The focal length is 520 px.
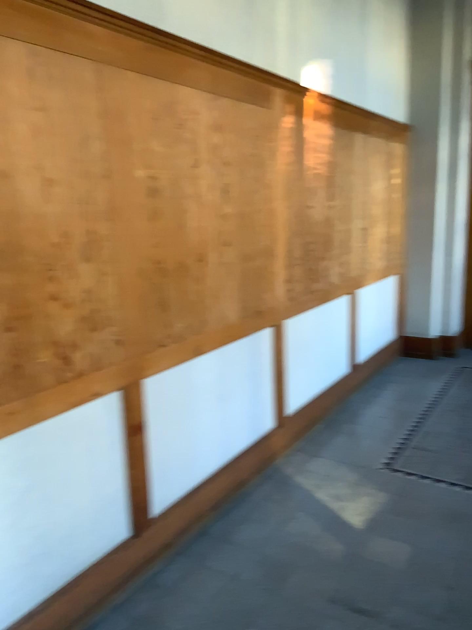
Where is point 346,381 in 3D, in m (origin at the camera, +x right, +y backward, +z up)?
(0.92, -4.30, -0.60)

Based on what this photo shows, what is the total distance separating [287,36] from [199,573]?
9.54ft

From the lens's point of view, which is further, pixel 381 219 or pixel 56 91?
pixel 381 219

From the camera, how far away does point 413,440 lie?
11.4 ft

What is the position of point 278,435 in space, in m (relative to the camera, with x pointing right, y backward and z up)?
(0.27, -3.31, -0.81)

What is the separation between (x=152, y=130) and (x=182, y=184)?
0.28 metres

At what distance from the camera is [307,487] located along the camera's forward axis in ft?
9.63

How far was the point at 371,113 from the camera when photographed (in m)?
4.28

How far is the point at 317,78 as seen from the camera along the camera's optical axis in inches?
135

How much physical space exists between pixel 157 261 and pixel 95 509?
103 cm

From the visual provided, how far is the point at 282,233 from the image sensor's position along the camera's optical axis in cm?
315

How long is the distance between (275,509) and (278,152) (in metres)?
1.97

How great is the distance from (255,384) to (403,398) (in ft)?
5.56

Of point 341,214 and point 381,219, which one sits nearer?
point 341,214

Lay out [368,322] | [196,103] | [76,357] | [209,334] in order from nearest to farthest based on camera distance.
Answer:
[76,357]
[196,103]
[209,334]
[368,322]

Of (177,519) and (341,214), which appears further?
(341,214)

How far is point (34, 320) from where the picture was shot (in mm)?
1720

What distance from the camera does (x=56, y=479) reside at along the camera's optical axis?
74.3 inches

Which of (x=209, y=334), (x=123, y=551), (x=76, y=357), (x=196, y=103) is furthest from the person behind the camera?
(x=209, y=334)

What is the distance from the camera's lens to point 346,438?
11.6 feet

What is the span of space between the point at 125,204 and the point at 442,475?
235 cm

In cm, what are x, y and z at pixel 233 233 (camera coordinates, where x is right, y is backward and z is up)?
(-1, -271, 38)

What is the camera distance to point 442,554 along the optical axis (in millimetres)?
2348
